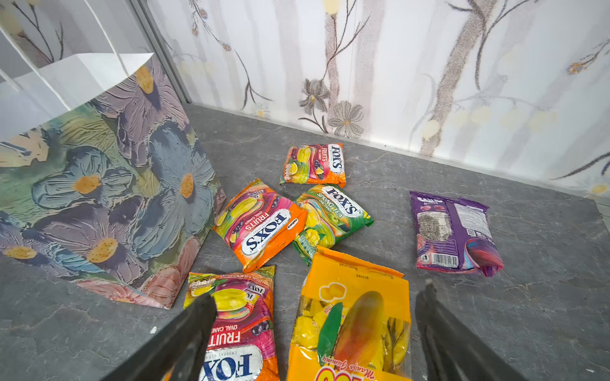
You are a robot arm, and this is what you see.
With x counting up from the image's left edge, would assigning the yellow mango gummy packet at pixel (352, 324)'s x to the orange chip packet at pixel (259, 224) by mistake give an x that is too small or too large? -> too large
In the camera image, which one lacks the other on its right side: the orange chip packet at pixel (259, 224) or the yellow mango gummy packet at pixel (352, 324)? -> the yellow mango gummy packet
